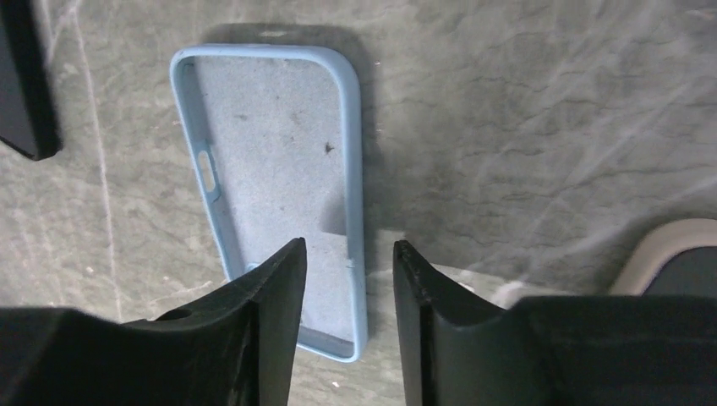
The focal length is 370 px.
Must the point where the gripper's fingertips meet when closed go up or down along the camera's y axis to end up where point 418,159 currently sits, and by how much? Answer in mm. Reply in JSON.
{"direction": "up", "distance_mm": 33}

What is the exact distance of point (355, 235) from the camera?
0.149m

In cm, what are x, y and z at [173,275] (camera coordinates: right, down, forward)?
(-12.7, 4.9, 24.2)

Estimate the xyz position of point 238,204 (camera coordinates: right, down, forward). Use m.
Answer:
(-0.062, 0.001, 0.179)

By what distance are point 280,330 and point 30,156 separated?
0.726ft

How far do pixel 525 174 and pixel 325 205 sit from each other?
0.079 metres

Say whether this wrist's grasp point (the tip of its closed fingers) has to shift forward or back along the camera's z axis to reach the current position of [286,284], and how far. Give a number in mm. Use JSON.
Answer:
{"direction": "back", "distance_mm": 43}

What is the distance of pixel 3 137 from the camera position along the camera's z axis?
22.0cm

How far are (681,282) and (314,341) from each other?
165mm

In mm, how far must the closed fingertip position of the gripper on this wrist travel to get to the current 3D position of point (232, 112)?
74

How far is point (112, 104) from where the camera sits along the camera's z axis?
18.1 centimetres

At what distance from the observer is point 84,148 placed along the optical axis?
211 mm

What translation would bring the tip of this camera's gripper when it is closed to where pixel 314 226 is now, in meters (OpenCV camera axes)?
(-0.017, -0.008, 0.015)

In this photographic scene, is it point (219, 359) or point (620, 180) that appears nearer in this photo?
point (219, 359)

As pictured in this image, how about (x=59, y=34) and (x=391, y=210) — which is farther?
(x=59, y=34)

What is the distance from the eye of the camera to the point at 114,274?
0.281 metres

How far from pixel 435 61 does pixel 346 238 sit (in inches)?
3.24

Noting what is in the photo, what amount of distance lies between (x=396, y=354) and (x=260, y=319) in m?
0.128

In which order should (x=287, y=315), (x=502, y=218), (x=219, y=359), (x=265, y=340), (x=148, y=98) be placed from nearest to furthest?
(x=219, y=359) < (x=265, y=340) < (x=287, y=315) < (x=502, y=218) < (x=148, y=98)

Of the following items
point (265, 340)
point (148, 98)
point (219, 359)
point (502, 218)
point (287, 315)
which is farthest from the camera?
point (148, 98)

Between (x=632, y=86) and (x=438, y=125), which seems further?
(x=438, y=125)

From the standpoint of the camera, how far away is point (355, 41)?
0.117 m

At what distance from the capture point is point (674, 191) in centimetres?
10.2

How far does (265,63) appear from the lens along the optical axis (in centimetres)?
13.3

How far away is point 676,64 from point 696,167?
29 mm

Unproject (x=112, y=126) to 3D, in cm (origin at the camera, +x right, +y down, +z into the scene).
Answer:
(-13.3, -3.9, 19.0)

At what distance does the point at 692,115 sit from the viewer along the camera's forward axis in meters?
0.092
